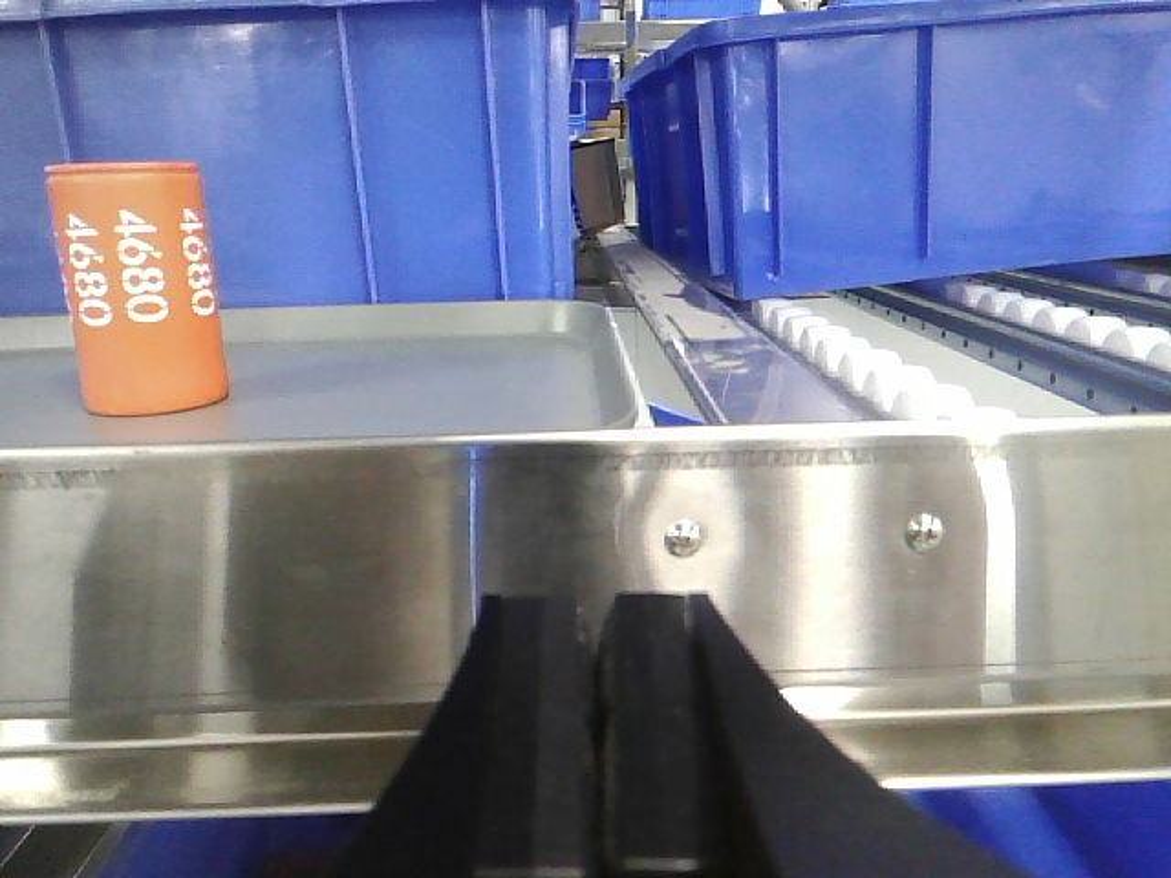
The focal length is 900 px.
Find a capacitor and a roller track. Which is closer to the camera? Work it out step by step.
Capacitor: pixel (149, 284), depth ≈ 29.9 cm
Roller track: pixel (879, 357), depth ≈ 41.2 cm
Compare the depths: 29.9 < 41.2
Closer to the camera: capacitor
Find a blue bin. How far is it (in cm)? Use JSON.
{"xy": [915, 130], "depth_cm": 59.8}
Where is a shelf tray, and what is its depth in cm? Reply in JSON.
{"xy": [419, 364], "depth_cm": 38.6}
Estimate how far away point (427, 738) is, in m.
0.09
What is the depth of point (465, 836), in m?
0.07
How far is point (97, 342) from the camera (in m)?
0.30
